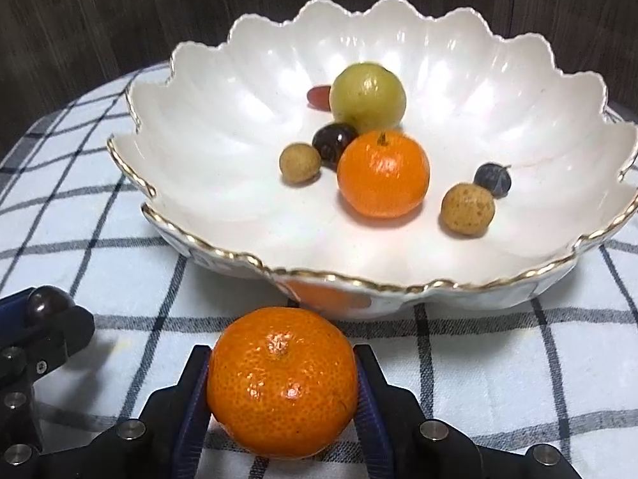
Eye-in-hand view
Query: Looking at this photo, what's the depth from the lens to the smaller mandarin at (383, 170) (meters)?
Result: The z-distance from the camera to the smaller mandarin at (383, 170) is 0.174m.
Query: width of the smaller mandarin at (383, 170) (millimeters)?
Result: In reality, the smaller mandarin at (383, 170) is 45mm wide.
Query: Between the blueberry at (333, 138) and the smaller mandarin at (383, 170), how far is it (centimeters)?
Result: The direct distance between the smaller mandarin at (383, 170) and the blueberry at (333, 138) works out to 4.9cm.
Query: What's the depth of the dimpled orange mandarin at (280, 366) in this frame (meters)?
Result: The dimpled orange mandarin at (280, 366) is at a depth of 0.093m.
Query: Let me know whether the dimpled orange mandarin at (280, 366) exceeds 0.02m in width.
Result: Yes
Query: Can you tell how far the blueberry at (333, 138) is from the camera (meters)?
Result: The distance from the camera to the blueberry at (333, 138) is 0.212m.
